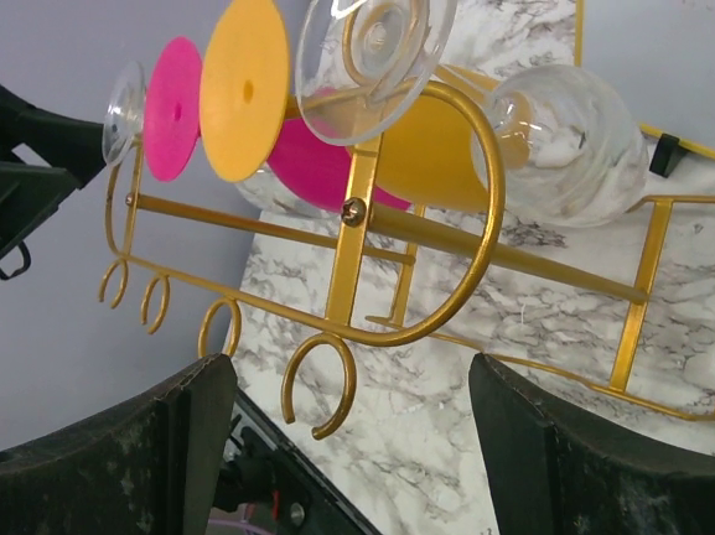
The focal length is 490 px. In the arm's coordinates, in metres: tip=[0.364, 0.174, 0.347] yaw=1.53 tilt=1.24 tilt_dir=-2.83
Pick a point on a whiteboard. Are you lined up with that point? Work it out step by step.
Whiteboard: pixel (679, 58)
Going straight down, the gripper lands at: (360, 365)
Offset right in the picture ~ 0.061 m
Offset up in the picture ~ 0.219 m
Picture right, in the arm's axes = (cos(yaw), sin(yaw)) = (cos(1.53), sin(1.53)) = (0.041, 0.999)
Picture up, in the arm's axes = (-sin(yaw), cos(yaw)) = (-0.999, 0.041)
Move = offset right * picture right + offset up * picture up = 0.061 * (0.041, 0.999) + 0.219 * (-0.999, 0.041) = (-0.216, 0.070) m
Target = tip + move = (0.364, 0.174) + (-0.216, 0.070) = (0.148, 0.244) m
Length of the move = sqrt((-0.216)**2 + 0.070**2) = 0.227 m
Lined up (within 0.02 m)? 0.227 >= 0.02, so no
